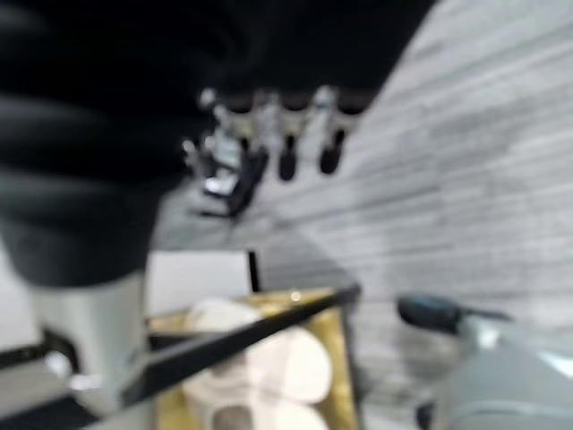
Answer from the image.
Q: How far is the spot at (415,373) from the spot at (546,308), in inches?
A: 10.8
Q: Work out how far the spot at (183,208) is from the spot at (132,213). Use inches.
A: 42.7
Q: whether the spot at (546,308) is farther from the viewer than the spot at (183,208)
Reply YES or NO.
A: NO
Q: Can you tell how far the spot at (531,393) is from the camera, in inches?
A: 5.0
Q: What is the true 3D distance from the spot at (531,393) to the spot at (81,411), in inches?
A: 10.1
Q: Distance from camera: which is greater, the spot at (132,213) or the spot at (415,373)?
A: spot at (415,373)
